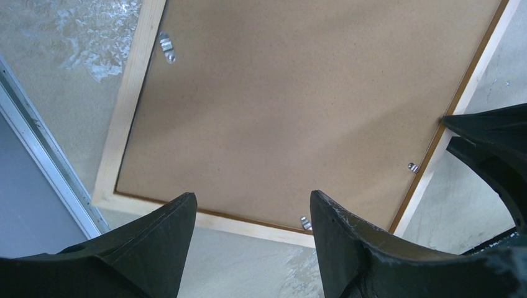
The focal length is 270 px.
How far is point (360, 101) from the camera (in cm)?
28.1
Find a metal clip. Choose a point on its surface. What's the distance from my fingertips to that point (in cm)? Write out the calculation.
Where the fingertips would meet: at (253, 196), depth ≈ 14.8 cm
Metal clip: at (167, 48), depth ≈ 22.2 cm
Forward = object depth − fingertip depth = 22.2 − 14.8 = 7.4 cm
Right of the fingertips ≈ -7.6 cm
Down from the fingertips ≈ -11.2 cm
Straight-line distance = √(forward² + right² + down²) = √(7.4² + (-7.6)² + (-11.2)²) = 15.4 cm
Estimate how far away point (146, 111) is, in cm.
23.2
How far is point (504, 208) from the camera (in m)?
0.391
